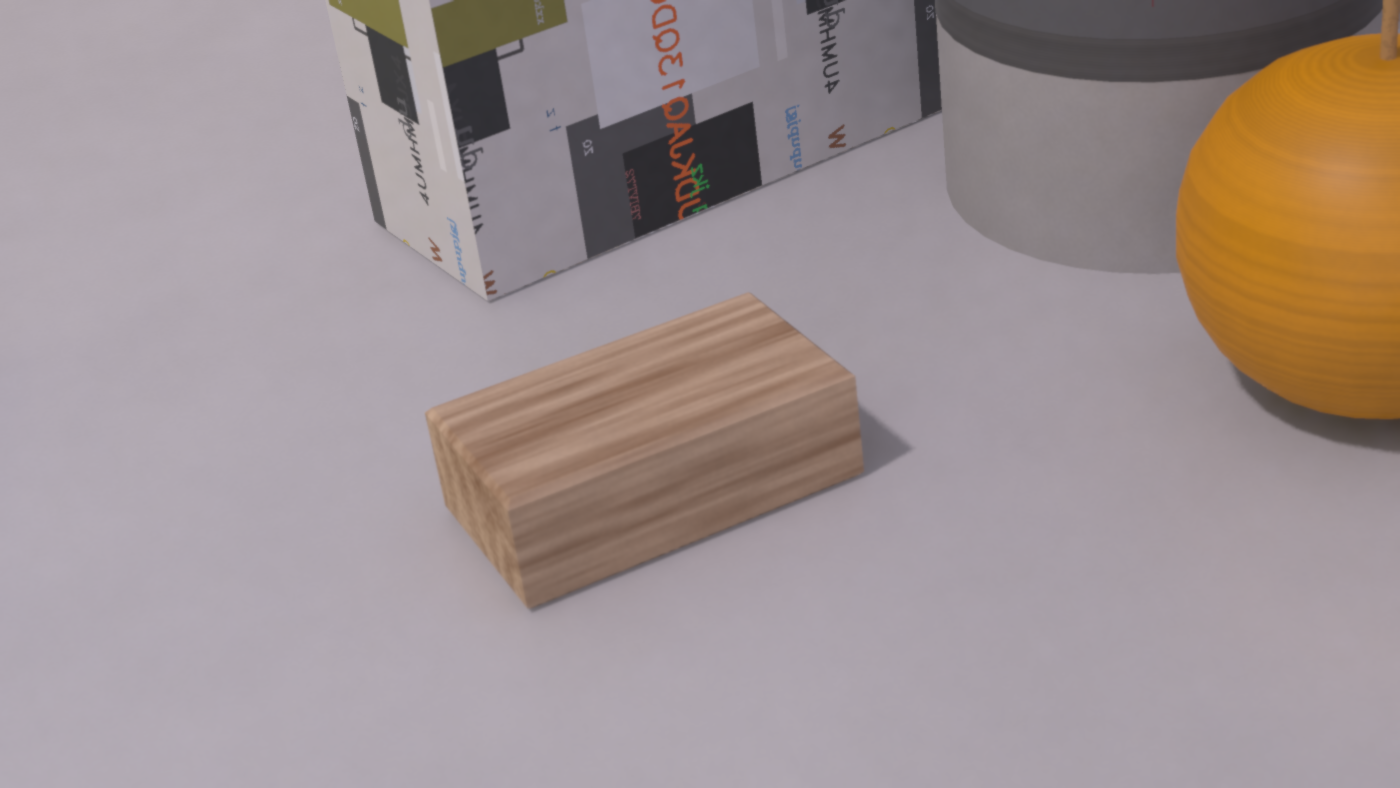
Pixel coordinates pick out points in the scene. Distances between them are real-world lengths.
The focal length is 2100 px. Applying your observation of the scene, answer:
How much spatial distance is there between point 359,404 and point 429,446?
0.075 feet

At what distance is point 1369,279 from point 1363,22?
9.1cm

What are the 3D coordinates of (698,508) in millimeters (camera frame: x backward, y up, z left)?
(-343, -19, 0)

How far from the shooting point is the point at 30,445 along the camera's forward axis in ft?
1.306

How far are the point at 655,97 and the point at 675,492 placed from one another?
0.118 meters

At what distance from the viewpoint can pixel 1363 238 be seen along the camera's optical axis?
0.318 metres

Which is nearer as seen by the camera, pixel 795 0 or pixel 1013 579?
pixel 1013 579

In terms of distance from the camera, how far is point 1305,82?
332mm

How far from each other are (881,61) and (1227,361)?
12.1cm

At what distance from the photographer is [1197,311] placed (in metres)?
0.350

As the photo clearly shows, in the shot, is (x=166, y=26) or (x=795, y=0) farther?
(x=166, y=26)

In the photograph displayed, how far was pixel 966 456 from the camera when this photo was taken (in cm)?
35.9

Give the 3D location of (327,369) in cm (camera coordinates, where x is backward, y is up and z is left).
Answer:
(-41.0, 0.5, 7.3)

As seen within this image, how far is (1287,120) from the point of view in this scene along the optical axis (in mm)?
329

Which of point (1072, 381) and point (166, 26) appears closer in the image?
point (1072, 381)

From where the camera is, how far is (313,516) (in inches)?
14.43

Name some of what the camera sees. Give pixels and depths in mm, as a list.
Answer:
- block (644, 445): 334 mm

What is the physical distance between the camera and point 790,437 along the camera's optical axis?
0.345m
